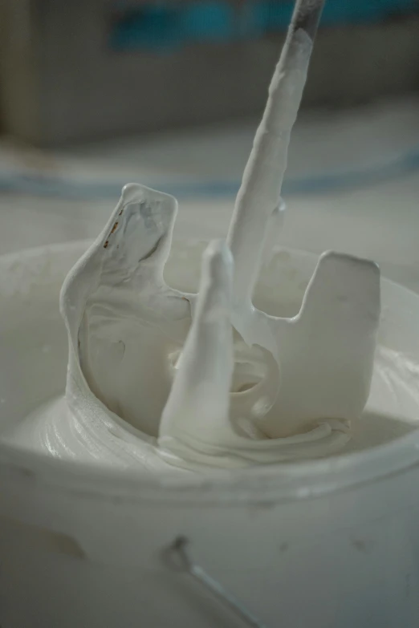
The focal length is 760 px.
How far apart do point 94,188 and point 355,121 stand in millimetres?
322

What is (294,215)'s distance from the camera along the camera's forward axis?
2.25ft

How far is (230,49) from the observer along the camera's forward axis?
0.80m

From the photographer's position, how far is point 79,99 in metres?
0.79

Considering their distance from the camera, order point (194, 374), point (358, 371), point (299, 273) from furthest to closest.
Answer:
point (299, 273)
point (358, 371)
point (194, 374)

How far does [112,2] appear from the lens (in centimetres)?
74

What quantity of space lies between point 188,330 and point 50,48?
507 millimetres

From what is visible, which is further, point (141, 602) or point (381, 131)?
point (381, 131)

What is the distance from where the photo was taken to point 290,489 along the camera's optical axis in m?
0.22

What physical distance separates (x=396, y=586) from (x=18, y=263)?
0.82 ft

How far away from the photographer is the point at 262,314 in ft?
1.05

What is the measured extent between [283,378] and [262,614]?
113 millimetres

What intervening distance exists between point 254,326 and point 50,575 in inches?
5.2

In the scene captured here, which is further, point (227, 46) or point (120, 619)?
point (227, 46)

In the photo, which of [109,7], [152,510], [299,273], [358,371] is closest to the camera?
[152,510]

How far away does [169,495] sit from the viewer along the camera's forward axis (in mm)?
220

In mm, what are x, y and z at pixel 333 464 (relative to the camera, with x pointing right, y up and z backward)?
(37, -46, -229)

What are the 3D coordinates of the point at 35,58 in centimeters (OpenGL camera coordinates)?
(-17, 25, -75)

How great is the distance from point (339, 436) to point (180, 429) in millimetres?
73

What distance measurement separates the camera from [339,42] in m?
0.84

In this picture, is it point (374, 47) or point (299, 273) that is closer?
point (299, 273)

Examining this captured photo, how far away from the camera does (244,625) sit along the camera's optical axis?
24 cm

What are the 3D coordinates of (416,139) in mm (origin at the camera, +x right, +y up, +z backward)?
(228, 192, -832)
